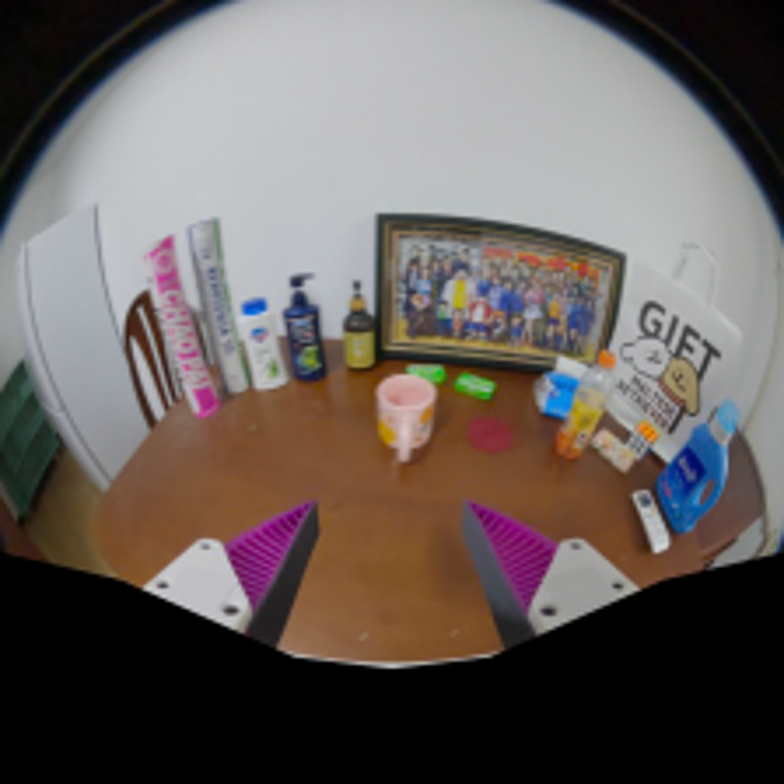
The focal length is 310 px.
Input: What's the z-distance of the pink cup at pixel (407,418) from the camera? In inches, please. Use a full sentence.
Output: The pink cup at pixel (407,418) is at a depth of 19 inches.
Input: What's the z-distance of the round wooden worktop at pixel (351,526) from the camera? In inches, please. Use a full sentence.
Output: The round wooden worktop at pixel (351,526) is at a depth of 16 inches.
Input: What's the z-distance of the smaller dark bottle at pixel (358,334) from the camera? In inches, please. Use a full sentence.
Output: The smaller dark bottle at pixel (358,334) is at a depth of 26 inches.
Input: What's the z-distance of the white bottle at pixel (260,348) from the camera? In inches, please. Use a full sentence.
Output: The white bottle at pixel (260,348) is at a depth of 24 inches.
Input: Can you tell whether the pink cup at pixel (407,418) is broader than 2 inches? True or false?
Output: true
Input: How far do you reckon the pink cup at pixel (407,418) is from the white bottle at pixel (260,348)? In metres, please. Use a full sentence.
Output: From the pink cup at pixel (407,418) to the white bottle at pixel (260,348) it is 0.35 metres.
